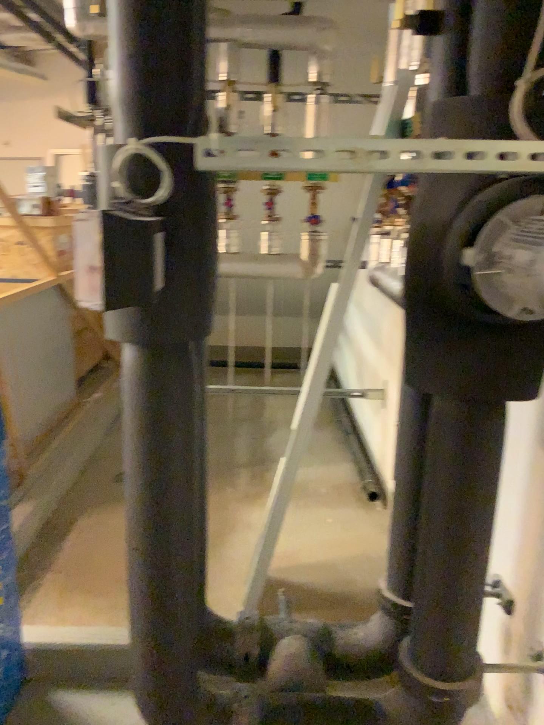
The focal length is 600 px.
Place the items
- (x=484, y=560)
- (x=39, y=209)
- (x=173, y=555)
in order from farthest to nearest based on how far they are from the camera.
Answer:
(x=39, y=209), (x=484, y=560), (x=173, y=555)

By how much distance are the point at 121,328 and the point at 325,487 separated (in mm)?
2529

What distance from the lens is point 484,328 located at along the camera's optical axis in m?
1.10

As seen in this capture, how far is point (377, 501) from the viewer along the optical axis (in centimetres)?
326

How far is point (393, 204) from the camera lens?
2039 millimetres

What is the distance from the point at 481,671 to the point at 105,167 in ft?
5.10

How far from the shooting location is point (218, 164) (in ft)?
3.14

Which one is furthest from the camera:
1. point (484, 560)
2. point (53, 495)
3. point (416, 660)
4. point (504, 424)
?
point (53, 495)

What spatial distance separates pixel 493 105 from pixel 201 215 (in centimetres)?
54

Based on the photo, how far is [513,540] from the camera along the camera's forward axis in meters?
1.63

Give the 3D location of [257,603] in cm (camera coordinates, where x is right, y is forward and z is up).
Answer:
(-5, 229, -95)

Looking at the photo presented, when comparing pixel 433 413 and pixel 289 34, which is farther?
pixel 289 34

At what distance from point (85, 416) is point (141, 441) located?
2990 mm

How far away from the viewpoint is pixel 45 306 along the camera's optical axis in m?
4.18

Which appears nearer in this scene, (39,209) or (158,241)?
(158,241)

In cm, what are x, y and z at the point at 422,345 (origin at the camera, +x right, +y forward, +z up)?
(29, 114, 2)

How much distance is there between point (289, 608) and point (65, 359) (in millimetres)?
2942

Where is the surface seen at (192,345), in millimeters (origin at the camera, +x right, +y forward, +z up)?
(-161, 1241, 19)

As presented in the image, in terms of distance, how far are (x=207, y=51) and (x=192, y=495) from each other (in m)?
2.02

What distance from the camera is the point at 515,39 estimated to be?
1.01m

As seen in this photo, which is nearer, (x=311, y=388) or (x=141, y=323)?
(x=141, y=323)

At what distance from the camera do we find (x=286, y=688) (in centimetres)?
149

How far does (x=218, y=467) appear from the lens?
3586 mm
